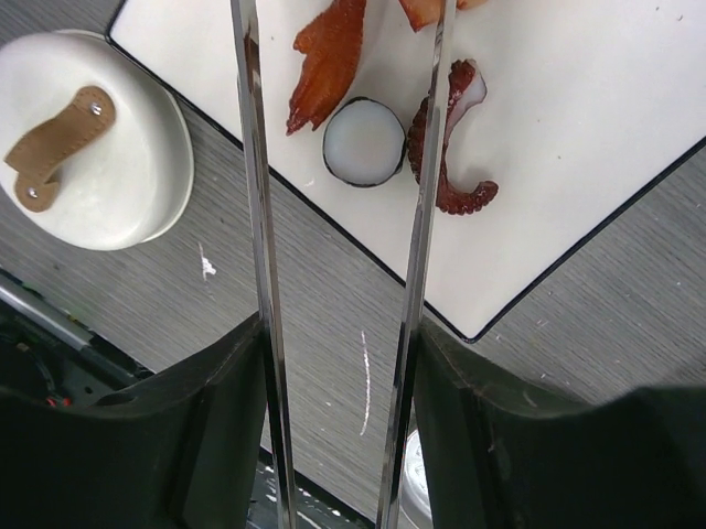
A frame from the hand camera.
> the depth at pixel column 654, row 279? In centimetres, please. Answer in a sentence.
Pixel column 654, row 279 has a depth from the camera of 20.3 cm.
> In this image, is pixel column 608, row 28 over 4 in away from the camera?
yes
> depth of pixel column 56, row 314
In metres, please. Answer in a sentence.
Measured from the camera, pixel column 56, row 314 is 0.293 m away.
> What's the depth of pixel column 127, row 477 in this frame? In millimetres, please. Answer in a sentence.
The camera is separated from pixel column 127, row 477 by 56 mm.
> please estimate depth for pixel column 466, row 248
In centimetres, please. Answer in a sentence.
From the viewpoint of this photo, pixel column 466, row 248 is 19.8 cm away.
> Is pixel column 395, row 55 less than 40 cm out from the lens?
yes
